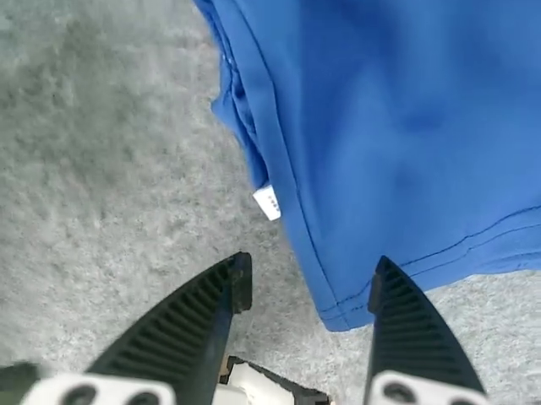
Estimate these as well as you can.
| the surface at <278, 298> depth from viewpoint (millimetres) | 234 |
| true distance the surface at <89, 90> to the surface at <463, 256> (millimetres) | 181 |
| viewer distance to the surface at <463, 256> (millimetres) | 162 |
